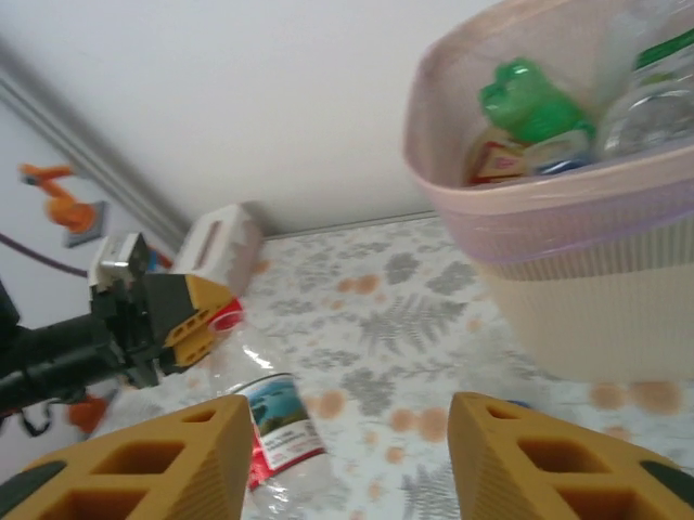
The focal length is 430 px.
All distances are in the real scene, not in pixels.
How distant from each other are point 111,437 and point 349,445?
48.7cm

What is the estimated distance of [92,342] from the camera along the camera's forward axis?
31.9 centimetres

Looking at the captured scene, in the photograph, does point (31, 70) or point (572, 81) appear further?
point (31, 70)

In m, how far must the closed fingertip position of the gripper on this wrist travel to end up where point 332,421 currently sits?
0.487

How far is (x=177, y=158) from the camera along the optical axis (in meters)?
0.850

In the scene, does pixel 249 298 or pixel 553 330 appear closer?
pixel 553 330

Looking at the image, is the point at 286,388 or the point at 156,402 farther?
the point at 156,402

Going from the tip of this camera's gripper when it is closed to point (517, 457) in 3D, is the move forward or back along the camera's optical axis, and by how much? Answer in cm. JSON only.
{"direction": "back", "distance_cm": 2.9}

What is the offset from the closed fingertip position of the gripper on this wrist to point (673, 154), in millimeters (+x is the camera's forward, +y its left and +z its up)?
(104, -151, 83)

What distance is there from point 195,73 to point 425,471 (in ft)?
2.105

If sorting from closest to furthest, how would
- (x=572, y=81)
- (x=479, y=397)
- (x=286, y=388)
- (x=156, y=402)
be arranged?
(x=479, y=397) → (x=286, y=388) → (x=572, y=81) → (x=156, y=402)

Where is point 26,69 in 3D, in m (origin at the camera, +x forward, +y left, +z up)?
(0.771, 0.585, 0.345)

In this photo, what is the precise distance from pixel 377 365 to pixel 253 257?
40.0 cm

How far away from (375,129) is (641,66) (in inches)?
14.91

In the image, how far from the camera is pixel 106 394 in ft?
2.842

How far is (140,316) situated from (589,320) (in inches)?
13.91

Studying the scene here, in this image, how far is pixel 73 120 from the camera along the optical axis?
83.6 cm

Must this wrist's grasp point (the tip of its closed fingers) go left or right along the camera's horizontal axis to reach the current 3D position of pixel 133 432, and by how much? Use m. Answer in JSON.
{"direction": "left", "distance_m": 0.037}

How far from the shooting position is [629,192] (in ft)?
0.713

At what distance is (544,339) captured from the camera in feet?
1.243

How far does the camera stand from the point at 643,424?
0.387 m

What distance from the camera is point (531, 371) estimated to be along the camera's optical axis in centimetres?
46.6

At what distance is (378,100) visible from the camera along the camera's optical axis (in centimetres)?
60.2

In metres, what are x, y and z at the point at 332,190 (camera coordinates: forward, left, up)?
(0.789, 0.029, 0.127)

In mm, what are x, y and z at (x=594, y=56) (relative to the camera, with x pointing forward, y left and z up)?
(389, -227, 186)

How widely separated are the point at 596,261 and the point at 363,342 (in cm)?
37.8

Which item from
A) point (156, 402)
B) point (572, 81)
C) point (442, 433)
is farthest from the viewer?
point (156, 402)
